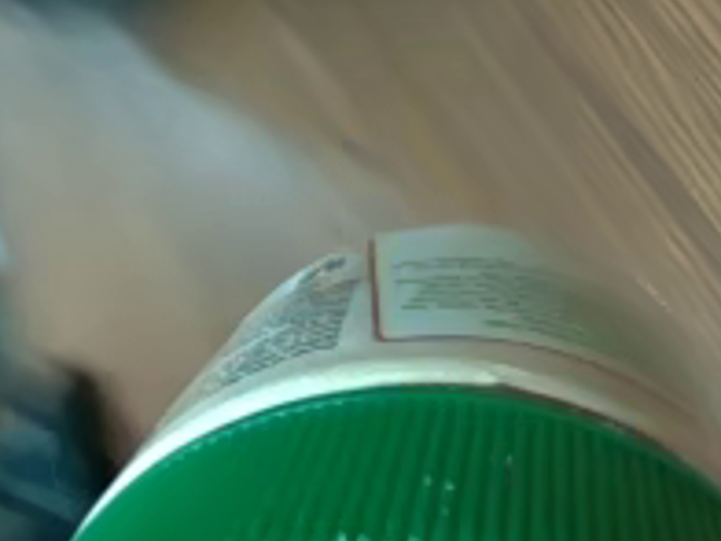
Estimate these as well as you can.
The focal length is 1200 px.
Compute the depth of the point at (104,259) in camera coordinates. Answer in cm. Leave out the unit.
61.5
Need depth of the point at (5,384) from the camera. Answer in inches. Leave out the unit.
25.5
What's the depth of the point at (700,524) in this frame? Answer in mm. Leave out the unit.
87
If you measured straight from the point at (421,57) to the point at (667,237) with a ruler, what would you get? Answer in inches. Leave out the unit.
5.7
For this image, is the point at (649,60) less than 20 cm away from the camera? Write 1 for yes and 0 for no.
0
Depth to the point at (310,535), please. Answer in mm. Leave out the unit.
76
